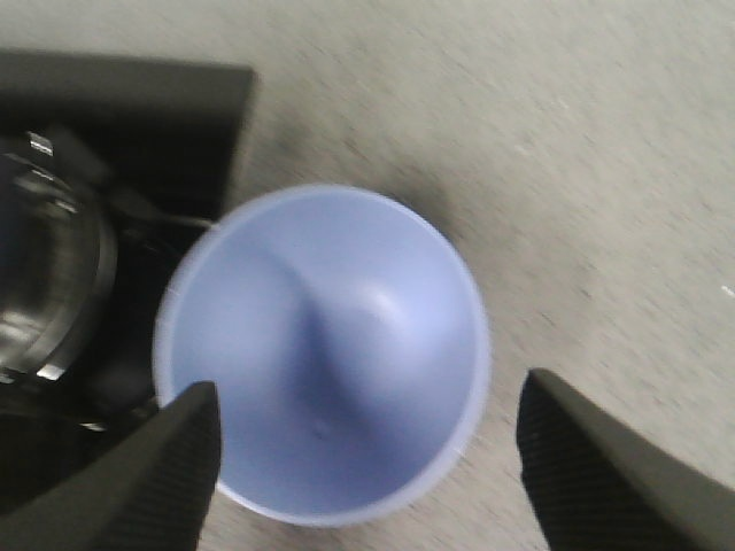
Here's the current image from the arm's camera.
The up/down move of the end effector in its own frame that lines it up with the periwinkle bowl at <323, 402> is 10 centimeters down.
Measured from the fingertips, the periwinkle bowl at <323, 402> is 19 centimeters away.
